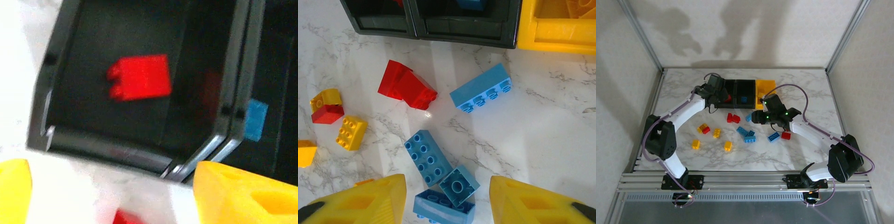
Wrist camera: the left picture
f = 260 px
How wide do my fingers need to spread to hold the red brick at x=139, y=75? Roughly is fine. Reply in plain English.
The estimated width of the red brick at x=139, y=75 is 3 cm.
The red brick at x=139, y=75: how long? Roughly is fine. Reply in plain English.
A ruler laid along the red brick at x=139, y=75 would read about 5 cm.
